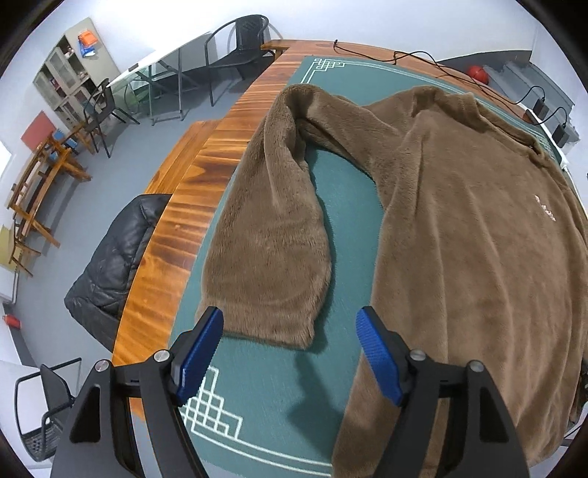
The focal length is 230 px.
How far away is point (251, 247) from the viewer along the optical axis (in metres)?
0.21

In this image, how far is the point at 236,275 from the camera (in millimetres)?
204

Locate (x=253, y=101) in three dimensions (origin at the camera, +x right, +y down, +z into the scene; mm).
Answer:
(-67, -274, 345)

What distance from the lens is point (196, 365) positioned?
75mm

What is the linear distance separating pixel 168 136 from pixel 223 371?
2.01m

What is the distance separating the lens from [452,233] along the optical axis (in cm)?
19.2

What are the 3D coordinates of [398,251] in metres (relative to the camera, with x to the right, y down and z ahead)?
(0.098, 0.001, 0.187)

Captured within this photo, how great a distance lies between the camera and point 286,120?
0.22 meters

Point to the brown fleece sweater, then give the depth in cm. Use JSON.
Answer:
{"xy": [459, 228], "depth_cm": 19.2}

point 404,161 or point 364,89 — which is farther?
point 364,89

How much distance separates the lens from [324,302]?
0.20 metres

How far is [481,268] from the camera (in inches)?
6.77

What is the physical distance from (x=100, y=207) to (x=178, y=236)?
74.22 inches

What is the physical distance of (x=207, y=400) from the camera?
17.8cm

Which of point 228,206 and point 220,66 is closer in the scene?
point 228,206

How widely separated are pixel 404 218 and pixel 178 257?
24.9cm

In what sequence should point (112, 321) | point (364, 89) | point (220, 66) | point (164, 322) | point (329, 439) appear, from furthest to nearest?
point (220, 66), point (112, 321), point (364, 89), point (164, 322), point (329, 439)

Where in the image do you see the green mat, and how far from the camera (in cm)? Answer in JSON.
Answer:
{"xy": [279, 397], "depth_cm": 17.4}

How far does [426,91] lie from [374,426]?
451 mm
